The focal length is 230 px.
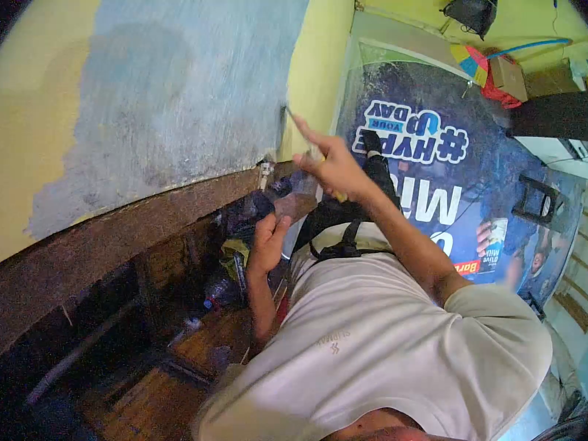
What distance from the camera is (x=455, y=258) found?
1453mm

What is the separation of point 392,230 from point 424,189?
1.264 metres

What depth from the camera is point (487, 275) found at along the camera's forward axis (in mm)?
1447

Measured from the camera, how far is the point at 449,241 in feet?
4.722

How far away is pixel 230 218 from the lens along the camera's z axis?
5.501ft

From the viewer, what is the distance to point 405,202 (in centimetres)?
142.8

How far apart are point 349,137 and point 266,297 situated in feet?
4.102

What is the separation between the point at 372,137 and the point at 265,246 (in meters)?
1.237

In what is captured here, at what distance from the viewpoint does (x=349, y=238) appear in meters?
0.445

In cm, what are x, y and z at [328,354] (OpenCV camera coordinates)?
(3.6, 14.3, 20.7)

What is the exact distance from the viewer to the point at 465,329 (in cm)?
15.2

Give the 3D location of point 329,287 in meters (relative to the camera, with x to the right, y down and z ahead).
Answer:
(0.053, 0.101, 0.328)

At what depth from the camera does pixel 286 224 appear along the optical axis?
408 millimetres

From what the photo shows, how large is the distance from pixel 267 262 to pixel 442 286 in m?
0.329

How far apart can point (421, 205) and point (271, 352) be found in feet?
4.932

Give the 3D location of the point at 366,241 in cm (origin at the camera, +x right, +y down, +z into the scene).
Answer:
(14.7, 4.4, 44.5)

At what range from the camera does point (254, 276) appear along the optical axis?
396 mm
